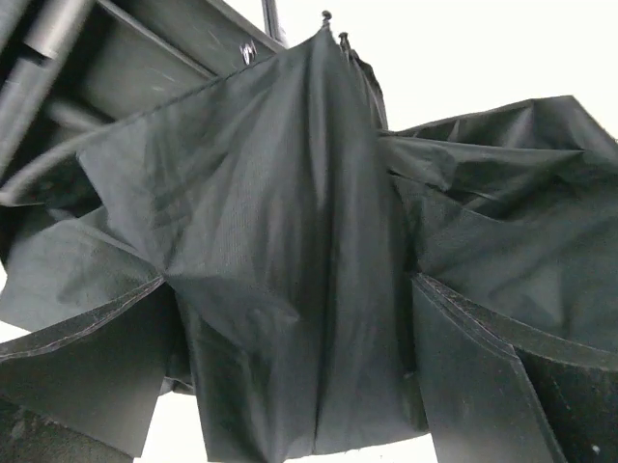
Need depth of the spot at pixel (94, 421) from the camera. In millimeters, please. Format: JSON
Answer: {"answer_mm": 87}
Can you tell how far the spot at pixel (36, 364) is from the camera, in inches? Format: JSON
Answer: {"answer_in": 2.7}
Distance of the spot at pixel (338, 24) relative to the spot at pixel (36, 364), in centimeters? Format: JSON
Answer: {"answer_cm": 17.3}
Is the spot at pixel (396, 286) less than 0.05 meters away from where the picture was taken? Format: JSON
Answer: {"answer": false}
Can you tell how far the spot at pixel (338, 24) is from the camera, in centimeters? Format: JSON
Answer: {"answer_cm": 17.4}
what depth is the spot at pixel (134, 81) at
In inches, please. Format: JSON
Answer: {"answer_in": 5.9}
